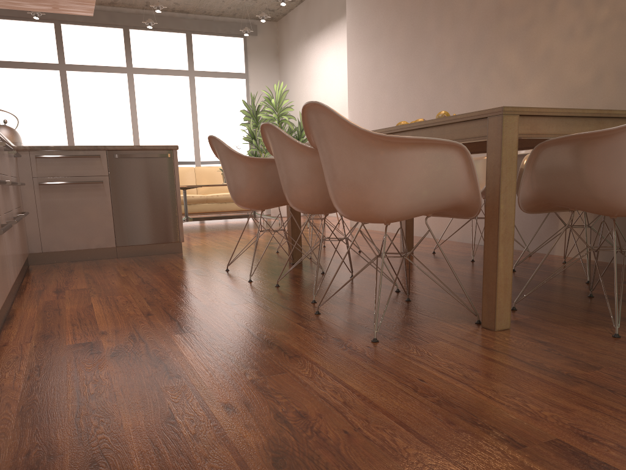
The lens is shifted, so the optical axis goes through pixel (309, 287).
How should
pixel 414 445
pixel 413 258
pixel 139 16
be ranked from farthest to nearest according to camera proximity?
pixel 139 16, pixel 413 258, pixel 414 445

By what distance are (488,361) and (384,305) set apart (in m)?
0.83

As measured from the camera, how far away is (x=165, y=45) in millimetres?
9063

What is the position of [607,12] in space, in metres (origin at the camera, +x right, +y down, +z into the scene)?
(1.83, -1.68, 3.29)

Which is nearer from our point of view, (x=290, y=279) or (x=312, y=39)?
(x=290, y=279)

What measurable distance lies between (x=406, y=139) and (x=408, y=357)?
73 cm

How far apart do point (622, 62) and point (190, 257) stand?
324 centimetres

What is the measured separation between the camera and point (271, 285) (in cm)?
307

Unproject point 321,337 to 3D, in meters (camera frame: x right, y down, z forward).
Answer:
(0.05, 0.19, 2.03)

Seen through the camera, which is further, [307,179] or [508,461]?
[307,179]

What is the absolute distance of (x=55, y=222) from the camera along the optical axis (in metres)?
4.21

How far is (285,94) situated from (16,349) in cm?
719

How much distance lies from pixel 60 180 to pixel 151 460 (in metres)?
3.60

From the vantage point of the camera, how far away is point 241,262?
3969 mm

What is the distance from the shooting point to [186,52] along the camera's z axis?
30.2ft

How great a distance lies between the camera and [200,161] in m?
9.61

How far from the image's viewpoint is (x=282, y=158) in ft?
8.66

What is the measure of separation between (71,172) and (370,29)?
345cm

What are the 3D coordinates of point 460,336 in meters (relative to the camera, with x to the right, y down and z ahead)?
(0.56, 0.18, 1.99)

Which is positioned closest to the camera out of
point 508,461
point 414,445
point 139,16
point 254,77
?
point 508,461

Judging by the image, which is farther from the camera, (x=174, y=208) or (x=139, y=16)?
(x=139, y=16)

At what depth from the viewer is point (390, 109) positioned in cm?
552

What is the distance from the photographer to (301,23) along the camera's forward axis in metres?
8.84
